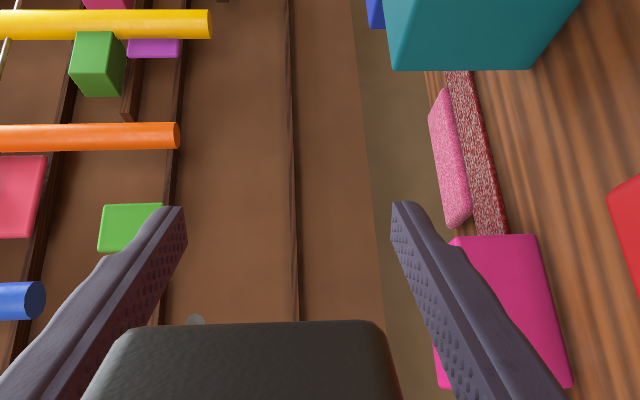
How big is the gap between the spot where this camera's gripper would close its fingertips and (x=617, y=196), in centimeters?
23.4

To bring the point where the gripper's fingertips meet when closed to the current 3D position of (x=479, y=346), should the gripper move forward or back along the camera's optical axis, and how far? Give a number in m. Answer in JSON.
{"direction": "back", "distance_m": 0.077}

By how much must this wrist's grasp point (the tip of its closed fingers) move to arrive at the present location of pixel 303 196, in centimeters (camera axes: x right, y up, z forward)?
(-5.8, 2.4, 163.0)

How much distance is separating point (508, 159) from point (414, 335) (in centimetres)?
215.1

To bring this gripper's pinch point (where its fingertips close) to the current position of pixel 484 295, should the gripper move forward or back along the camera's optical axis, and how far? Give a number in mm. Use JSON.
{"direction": "back", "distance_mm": 61}

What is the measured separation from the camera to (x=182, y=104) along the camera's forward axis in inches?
76.35

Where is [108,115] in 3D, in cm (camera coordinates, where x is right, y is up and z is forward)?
(-95.2, 38.0, 190.0)

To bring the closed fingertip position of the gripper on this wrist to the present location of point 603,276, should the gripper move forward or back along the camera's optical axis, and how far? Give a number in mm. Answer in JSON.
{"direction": "forward", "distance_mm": 301}

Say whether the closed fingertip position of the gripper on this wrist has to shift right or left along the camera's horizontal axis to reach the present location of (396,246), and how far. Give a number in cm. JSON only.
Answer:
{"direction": "right", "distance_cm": 4.1}

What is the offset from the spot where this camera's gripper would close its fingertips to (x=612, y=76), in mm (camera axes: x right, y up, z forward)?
(322, 140, 279)

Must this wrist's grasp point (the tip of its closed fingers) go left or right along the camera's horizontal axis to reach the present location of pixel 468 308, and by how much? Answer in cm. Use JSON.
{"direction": "right", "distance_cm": 4.8}

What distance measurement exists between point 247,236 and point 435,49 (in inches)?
51.24

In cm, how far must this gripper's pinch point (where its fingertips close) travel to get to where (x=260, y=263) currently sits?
154.6

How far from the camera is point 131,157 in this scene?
1827 millimetres

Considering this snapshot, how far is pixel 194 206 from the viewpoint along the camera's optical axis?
1756 millimetres

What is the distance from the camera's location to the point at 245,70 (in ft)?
6.671

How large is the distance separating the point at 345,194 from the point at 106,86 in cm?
109.2

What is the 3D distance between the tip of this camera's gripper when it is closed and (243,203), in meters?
1.633

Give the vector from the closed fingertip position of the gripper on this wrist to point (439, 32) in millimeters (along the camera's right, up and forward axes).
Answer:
(158, 213, 347)

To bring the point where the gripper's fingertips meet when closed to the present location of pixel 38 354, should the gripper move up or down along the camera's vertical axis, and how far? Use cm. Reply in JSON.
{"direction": "down", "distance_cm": 2.3}
